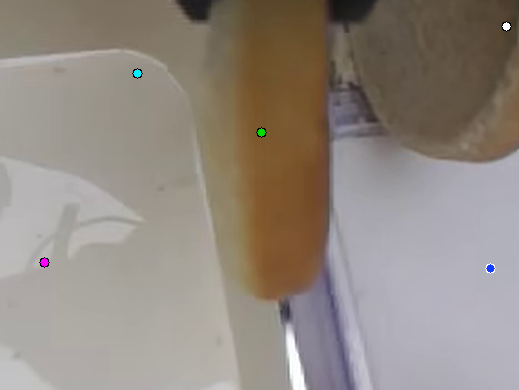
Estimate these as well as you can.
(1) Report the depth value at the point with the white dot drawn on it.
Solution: ~16.8 centimeters
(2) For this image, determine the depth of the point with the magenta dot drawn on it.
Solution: ~21.6 centimeters
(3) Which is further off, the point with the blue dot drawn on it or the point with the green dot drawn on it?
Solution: The point with the blue dot drawn on it
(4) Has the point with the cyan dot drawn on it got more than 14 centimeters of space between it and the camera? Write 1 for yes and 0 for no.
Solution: 1
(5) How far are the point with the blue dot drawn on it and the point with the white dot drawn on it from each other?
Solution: ~8.4 centimeters
